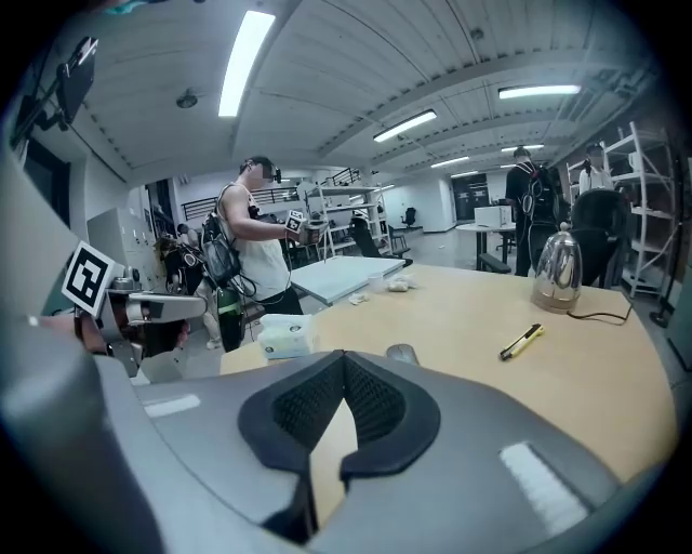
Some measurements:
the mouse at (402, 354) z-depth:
12.3 in.
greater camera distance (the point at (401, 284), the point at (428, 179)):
The point at (428, 179).
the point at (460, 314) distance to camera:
16.0 in.
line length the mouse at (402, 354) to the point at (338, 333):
8.0 in.
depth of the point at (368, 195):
168.2 in.
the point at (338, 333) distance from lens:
18.0 in.
